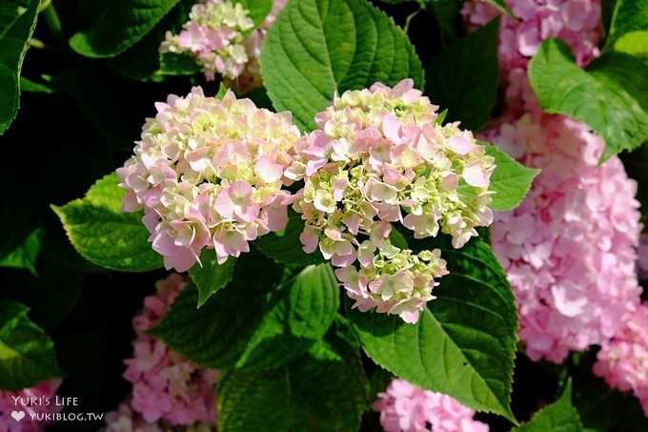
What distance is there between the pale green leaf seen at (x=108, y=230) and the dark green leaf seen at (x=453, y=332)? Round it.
22 cm

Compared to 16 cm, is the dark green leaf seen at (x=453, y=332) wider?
nope

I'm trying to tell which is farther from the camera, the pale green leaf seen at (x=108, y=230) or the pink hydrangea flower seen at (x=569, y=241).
the pink hydrangea flower

